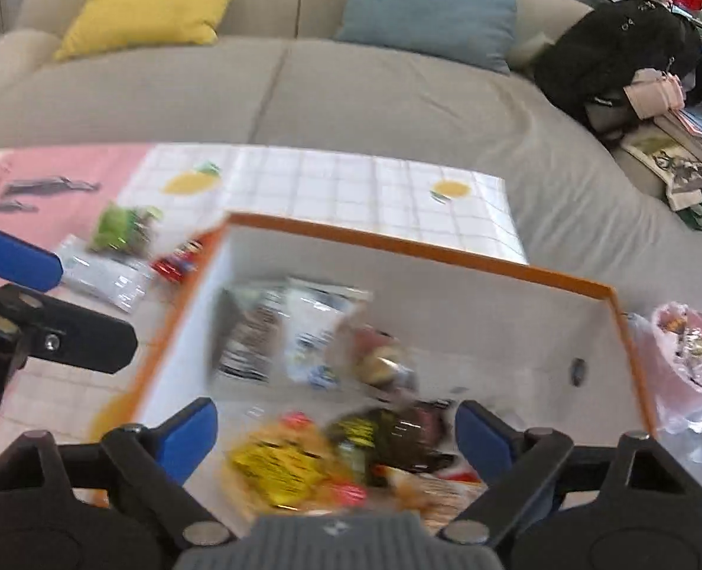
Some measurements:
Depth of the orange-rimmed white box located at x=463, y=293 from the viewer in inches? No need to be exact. 12
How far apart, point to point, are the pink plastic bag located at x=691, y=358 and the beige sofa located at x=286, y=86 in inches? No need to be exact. 35
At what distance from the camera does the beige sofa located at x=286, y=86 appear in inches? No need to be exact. 30
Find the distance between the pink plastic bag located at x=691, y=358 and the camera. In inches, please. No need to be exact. 24
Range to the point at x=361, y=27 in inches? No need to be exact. 38
